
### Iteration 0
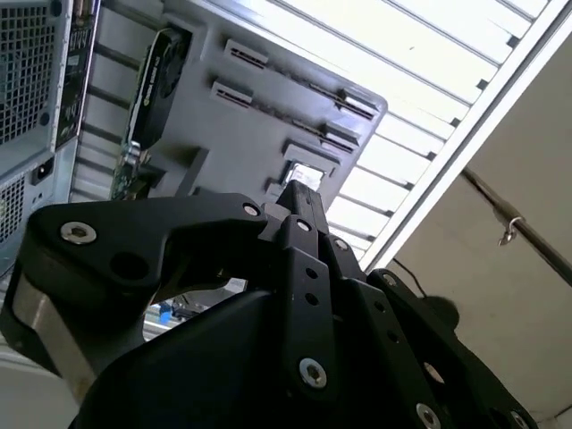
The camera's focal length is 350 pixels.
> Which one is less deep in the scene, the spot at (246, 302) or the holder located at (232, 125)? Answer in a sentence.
Comparing how far the spot at (246, 302) and the holder located at (232, 125) are from the camera, the nearer is the spot at (246, 302).
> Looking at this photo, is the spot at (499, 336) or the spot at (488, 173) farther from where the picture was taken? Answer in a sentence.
Measured from the camera, the farther of the spot at (499, 336) and the spot at (488, 173) is the spot at (499, 336).
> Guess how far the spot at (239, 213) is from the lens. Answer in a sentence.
The scene depth at the spot at (239, 213) is 4.3 inches.
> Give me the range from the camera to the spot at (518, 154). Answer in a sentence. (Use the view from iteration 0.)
In camera coordinates, the spot at (518, 154) has a depth of 48.7 inches.

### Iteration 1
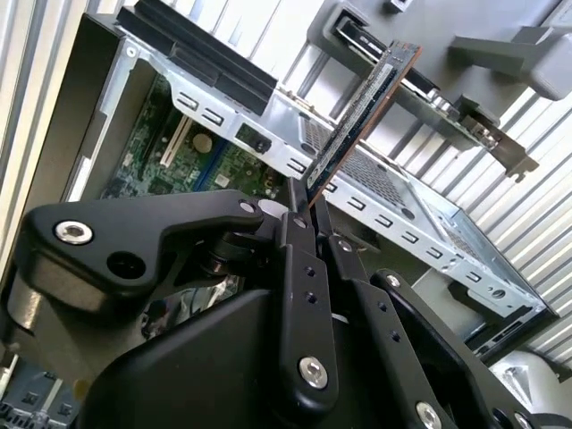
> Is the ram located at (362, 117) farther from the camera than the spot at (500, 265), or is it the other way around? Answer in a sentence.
Between the ram located at (362, 117) and the spot at (500, 265), the more distant from the lens is the spot at (500, 265).
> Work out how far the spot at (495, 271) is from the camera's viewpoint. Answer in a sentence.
Measured from the camera, the spot at (495, 271) is 12.2 inches away.

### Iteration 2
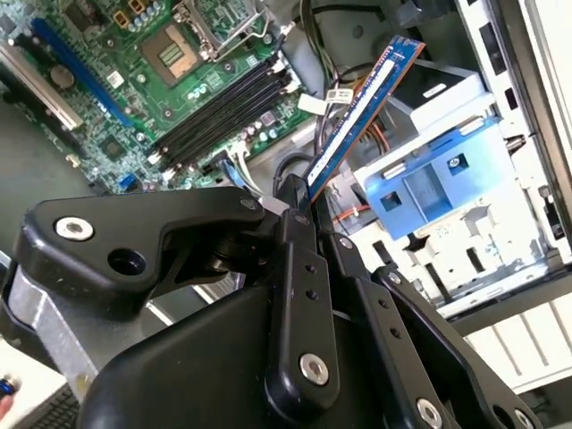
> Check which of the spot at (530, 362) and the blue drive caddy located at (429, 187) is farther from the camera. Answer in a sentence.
In this photo, of the spot at (530, 362) and the blue drive caddy located at (429, 187), the more distant one is the spot at (530, 362).
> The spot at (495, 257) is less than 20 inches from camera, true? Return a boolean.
True
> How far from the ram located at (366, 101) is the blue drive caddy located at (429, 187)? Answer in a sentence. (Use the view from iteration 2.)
Measured in 3D, the distance from the blue drive caddy located at (429, 187) to the ram located at (366, 101) is 4.1 inches.

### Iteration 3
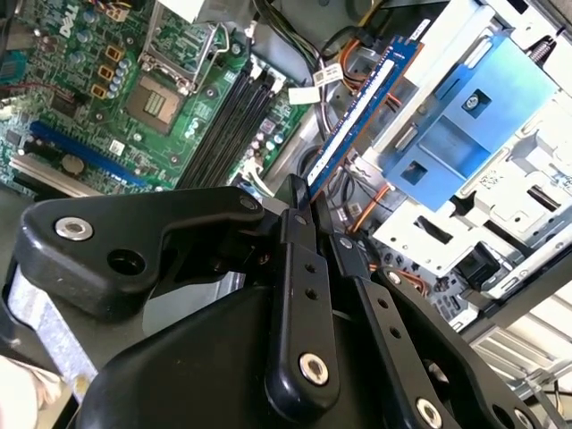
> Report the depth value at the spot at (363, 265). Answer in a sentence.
From where the picture was taken, the spot at (363, 265) is about 4.6 inches away.
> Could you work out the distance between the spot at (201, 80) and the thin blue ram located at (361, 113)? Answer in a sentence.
The direct distance between the spot at (201, 80) and the thin blue ram located at (361, 113) works out to 8.2 inches.
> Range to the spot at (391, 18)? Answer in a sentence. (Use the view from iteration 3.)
The range from the camera to the spot at (391, 18) is 9.0 inches.

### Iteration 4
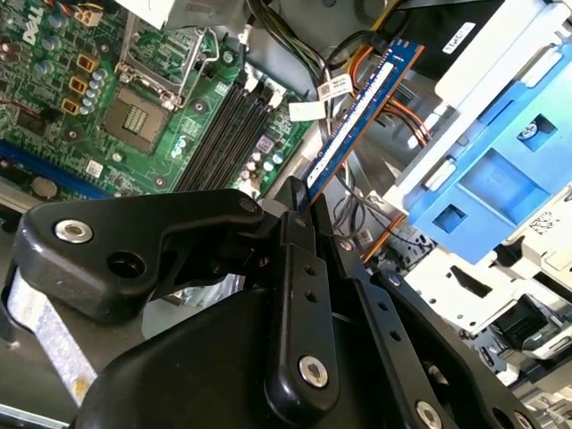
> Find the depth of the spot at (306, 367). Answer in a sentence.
The distance from the camera to the spot at (306, 367) is 2.5 inches.
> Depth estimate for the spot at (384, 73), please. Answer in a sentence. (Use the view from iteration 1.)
Measured from the camera, the spot at (384, 73) is 5.1 inches away.

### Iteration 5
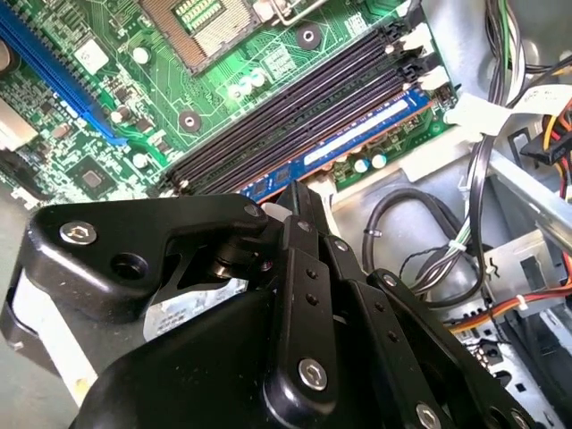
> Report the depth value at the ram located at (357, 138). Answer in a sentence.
The camera sees the ram located at (357, 138) at a depth of 6.4 inches.
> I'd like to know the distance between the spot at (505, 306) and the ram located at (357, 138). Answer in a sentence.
The actual distance between the spot at (505, 306) and the ram located at (357, 138) is close to 4.9 inches.
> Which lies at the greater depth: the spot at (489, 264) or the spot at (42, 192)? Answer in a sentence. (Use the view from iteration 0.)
Looking at the spot at (489, 264) and the spot at (42, 192), the one further back is the spot at (489, 264).
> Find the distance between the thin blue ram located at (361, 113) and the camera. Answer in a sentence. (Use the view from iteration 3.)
In camera coordinates, the thin blue ram located at (361, 113) has a depth of 5.4 inches.
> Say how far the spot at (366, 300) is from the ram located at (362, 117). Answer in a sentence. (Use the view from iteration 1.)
The ram located at (362, 117) lies at a distance from the spot at (366, 300) of about 2.8 inches.
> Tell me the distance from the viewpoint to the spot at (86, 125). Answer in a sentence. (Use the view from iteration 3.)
The spot at (86, 125) lies at roughly 12.9 inches from the camera.
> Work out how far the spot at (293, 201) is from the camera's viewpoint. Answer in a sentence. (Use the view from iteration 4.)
The camera sees the spot at (293, 201) at a depth of 5.5 inches.
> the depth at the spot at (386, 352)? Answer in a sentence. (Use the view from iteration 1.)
From where the picture was taken, the spot at (386, 352) is about 3.0 inches away.
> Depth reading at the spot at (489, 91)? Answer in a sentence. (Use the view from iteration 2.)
From the look of it, the spot at (489, 91) is 7.6 inches from the camera.
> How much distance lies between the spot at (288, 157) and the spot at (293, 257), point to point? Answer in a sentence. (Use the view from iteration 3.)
In the real scene, the spot at (288, 157) and the spot at (293, 257) are separated by 10.5 inches, point to point.
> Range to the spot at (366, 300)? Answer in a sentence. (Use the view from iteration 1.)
The distance from the camera to the spot at (366, 300) is 3.6 inches.
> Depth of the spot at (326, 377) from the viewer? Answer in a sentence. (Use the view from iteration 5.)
The photo places the spot at (326, 377) at a depth of 2.5 inches.
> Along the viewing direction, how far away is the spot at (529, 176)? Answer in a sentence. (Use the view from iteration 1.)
The camera sees the spot at (529, 176) at a depth of 15.1 inches.
